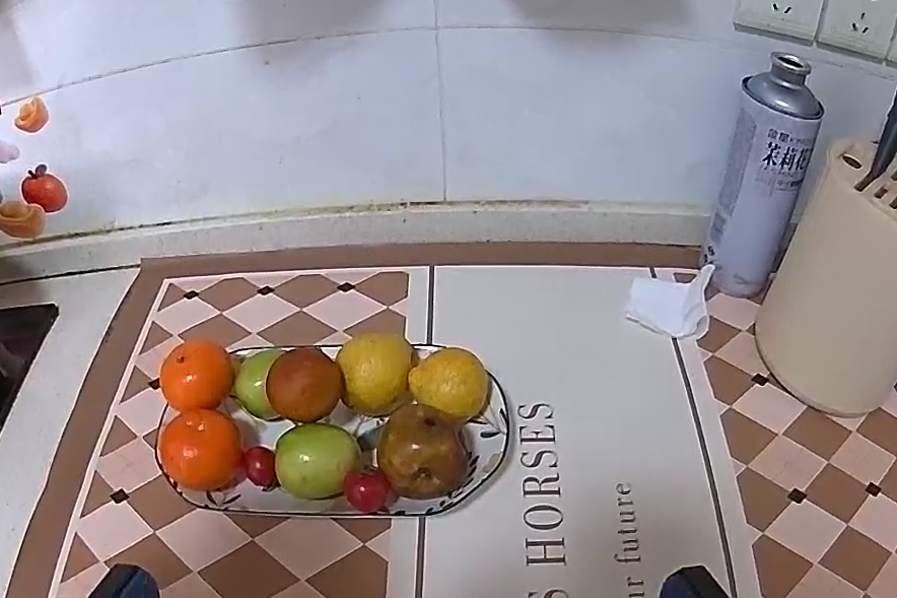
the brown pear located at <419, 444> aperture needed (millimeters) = 60
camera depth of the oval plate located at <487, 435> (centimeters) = 47.0
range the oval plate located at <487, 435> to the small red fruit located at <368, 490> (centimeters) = 10.7
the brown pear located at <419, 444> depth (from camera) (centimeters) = 40.8
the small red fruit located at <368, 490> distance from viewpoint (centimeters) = 41.6
